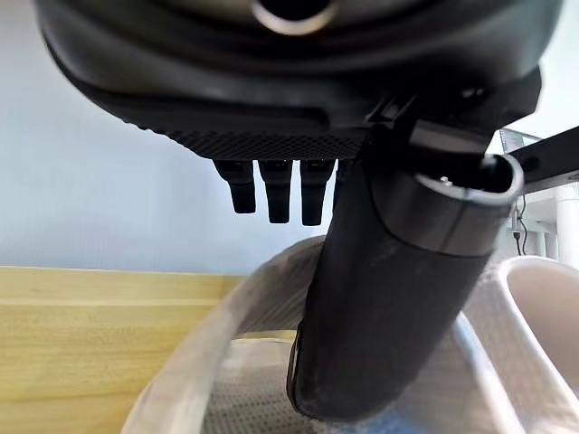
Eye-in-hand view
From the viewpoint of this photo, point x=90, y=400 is 0.165 metres away.
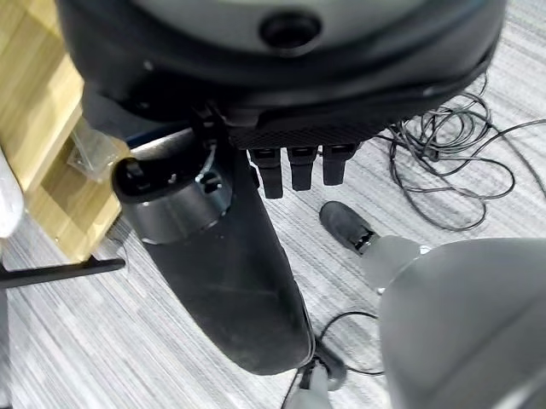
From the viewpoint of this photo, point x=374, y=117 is 0.065 metres away.
